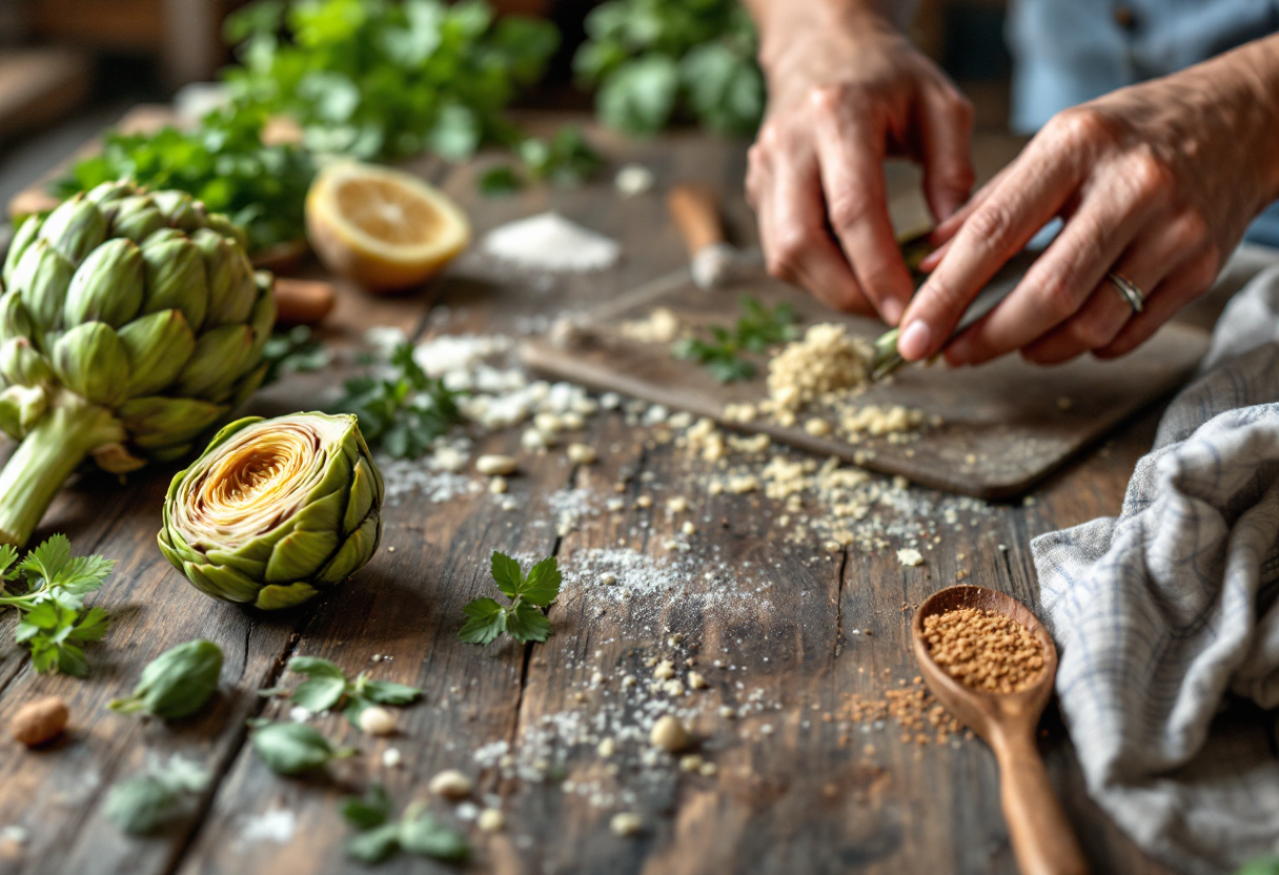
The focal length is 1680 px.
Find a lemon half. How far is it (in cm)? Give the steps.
Position in the image: (383, 225)
Opposite edges: (307, 205), (465, 247)
Apparent size = sqrt((465 - 307)**2 + (247 - 205)**2) = 163 px
Physical size ~ 7.1 cm
Distance = focal length * physical size / apparent size = 1680 * 7.1 / 163 = 73.2 cm
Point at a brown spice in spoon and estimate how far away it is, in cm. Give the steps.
Position in the image: (983, 649)
Opposite edges: (924, 627), (1040, 670)
Apparent size = sqrt((1040 - 924)**2 + (670 - 627)**2) = 124 px
Physical size ~ 3.7 cm
Distance = focal length * physical size / apparent size = 1680 * 3.7 / 124 = 50.1 cm
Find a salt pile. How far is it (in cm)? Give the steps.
Position in the image: (551, 244)
Opposite edges: (484, 238), (620, 252)
Apparent size = sqrt((620 - 484)**2 + (252 - 238)**2) = 137 px
Physical size ~ 6.3 cm
Distance = focal length * physical size / apparent size = 1680 * 6.3 / 137 = 77.3 cm
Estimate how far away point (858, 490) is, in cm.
58.2
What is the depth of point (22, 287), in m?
0.553
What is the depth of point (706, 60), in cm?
94.1
